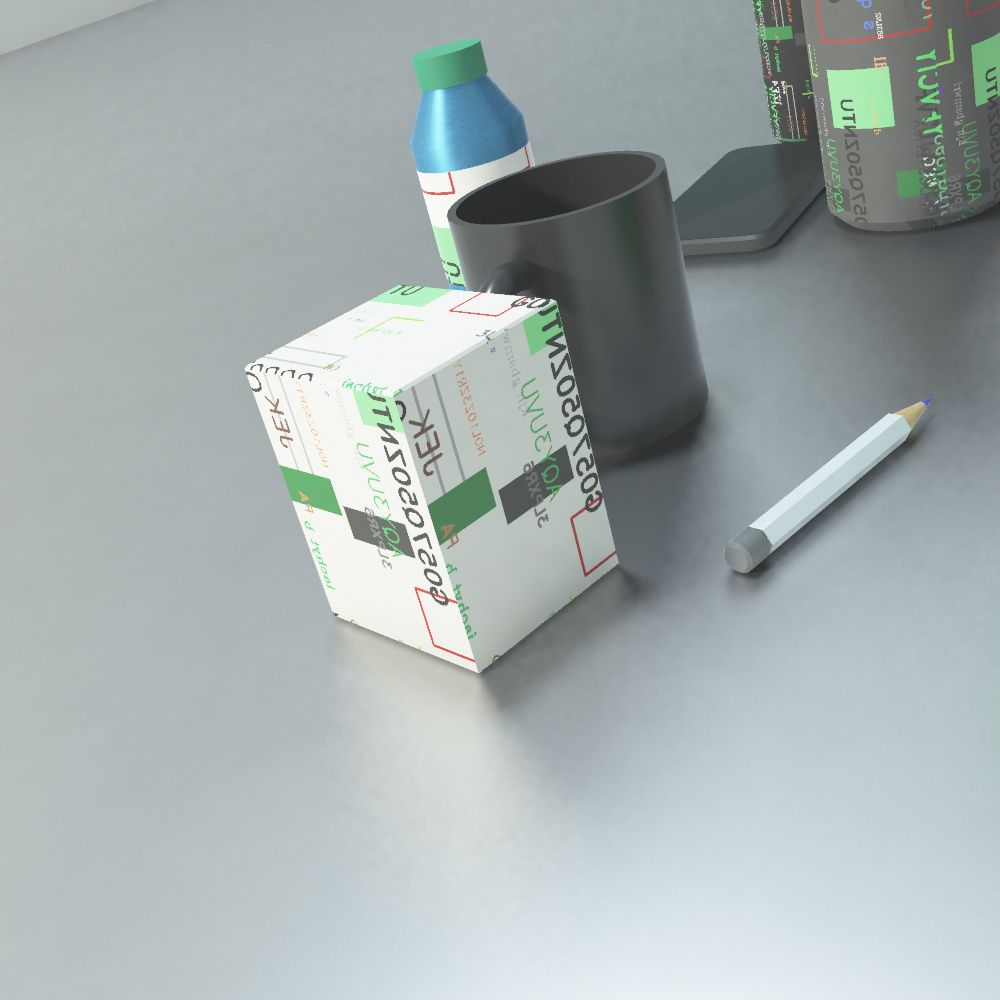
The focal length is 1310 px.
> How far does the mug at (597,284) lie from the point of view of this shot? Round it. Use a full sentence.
In camera coordinates, the mug at (597,284) has a depth of 41 cm.
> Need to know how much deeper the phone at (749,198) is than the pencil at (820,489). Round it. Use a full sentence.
Behind the pencil at (820,489), at a greater camera distance, sits the phone at (749,198), by 25 cm.
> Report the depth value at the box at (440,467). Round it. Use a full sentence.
Relative to the camera, the box at (440,467) sits at a depth of 32 cm.
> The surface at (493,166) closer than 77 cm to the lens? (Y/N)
Y.
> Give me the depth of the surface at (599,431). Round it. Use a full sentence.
The surface at (599,431) sits 43 cm from the camera.
